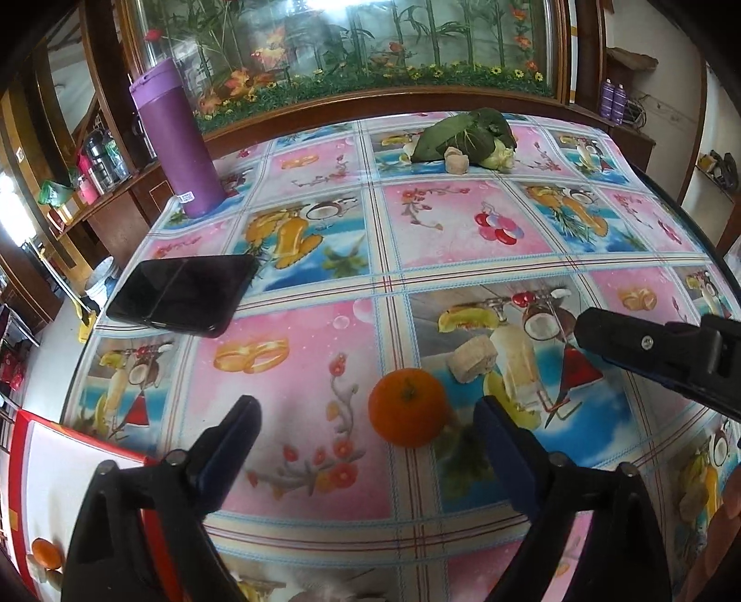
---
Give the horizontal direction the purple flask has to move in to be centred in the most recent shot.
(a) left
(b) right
b
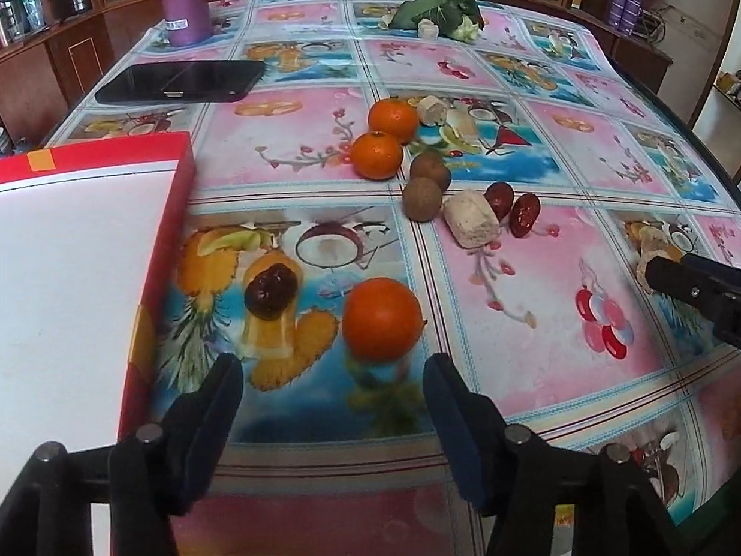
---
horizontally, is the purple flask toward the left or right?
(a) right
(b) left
b
